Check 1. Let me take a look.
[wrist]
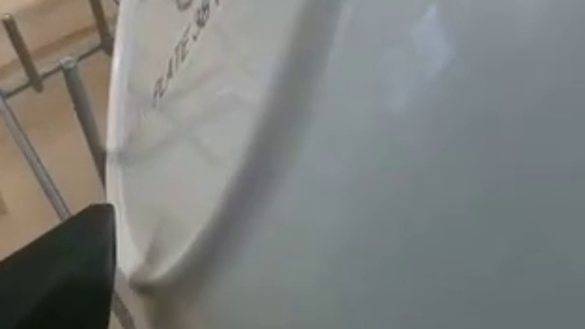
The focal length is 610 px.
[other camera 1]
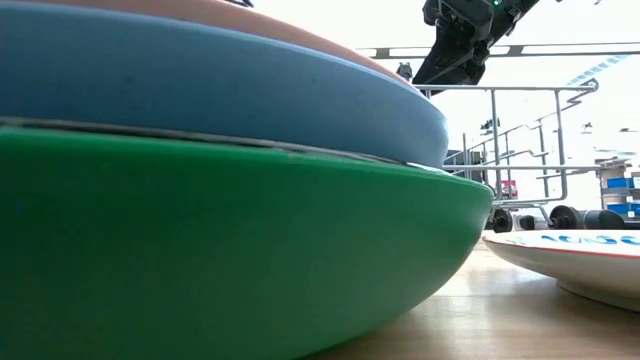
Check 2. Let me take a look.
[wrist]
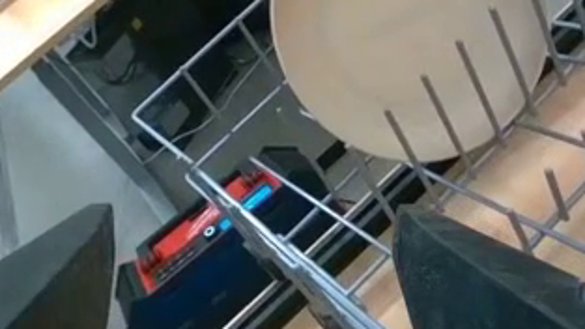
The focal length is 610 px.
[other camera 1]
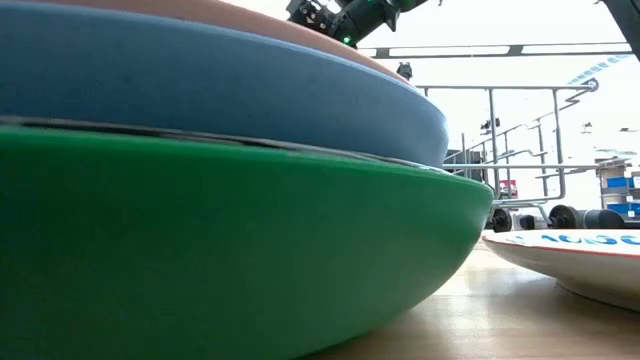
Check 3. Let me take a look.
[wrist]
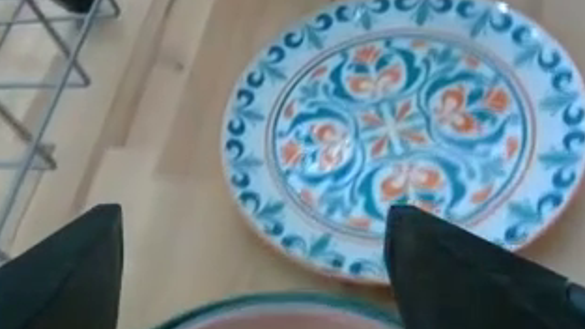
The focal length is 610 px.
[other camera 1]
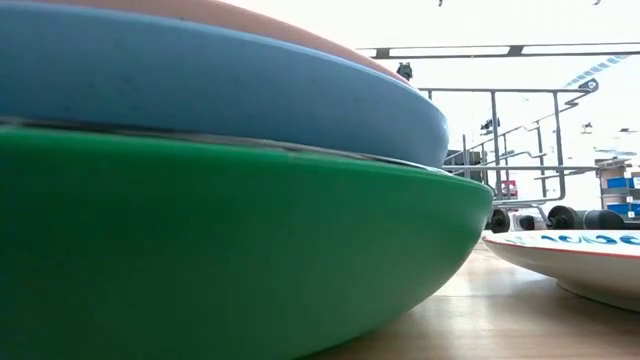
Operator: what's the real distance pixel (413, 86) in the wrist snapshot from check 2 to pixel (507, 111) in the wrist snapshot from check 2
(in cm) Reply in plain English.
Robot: approx 6.9 cm
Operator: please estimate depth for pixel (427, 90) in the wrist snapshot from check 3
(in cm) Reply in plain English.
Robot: 37.8 cm, roughly.
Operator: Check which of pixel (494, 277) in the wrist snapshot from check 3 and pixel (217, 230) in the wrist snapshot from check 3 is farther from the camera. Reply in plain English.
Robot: It would be pixel (217, 230) in the wrist snapshot from check 3.
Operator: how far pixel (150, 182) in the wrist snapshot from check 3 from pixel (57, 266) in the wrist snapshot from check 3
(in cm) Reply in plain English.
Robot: They're about 32.1 cm apart.
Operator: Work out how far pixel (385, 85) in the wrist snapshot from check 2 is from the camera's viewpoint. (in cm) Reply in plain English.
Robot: It's roughly 41.3 cm from the lens.
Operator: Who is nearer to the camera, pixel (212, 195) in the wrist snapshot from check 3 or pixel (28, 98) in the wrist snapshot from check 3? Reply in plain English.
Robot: Pixel (212, 195) in the wrist snapshot from check 3, I think.
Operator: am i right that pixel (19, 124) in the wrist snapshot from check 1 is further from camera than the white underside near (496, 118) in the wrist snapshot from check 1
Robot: Yes.
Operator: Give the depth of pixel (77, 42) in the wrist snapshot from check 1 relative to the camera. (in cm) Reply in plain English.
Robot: The depth is 28.2 cm.
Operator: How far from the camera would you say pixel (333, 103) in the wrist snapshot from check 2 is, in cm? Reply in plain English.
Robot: About 40.0 cm from the camera.
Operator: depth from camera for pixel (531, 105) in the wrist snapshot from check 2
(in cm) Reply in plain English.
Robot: Looks like 44.0 cm.
